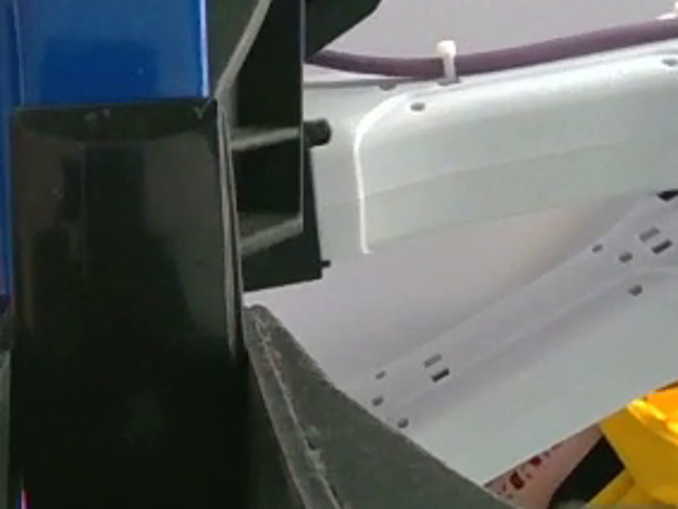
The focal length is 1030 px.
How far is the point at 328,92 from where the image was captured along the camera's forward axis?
0.385 m

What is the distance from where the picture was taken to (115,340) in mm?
116

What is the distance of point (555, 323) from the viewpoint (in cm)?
45.2

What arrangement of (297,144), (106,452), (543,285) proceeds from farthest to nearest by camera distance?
1. (543,285)
2. (297,144)
3. (106,452)

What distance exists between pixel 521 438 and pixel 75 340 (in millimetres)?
362

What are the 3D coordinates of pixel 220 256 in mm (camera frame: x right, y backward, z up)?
(-14, -119, 0)

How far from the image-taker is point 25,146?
0.378 ft

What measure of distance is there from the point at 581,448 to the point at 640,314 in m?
0.422

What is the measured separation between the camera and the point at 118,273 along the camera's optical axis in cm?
11.7

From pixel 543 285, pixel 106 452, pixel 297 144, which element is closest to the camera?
pixel 106 452

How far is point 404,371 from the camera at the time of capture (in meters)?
0.473

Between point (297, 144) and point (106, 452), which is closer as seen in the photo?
point (106, 452)

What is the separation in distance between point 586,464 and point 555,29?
12.99 inches

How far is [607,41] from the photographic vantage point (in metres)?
0.414

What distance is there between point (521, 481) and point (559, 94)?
21.06 inches

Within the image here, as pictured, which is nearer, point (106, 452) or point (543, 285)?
point (106, 452)

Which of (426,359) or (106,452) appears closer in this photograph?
(106,452)

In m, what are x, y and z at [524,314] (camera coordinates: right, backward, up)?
(0.077, -0.465, -0.025)

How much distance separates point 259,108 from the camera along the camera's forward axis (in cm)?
25.1

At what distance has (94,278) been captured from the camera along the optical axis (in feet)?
0.381

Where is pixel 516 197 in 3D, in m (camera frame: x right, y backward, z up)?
(0.064, -0.399, 0.022)

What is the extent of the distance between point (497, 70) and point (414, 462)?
0.329 meters
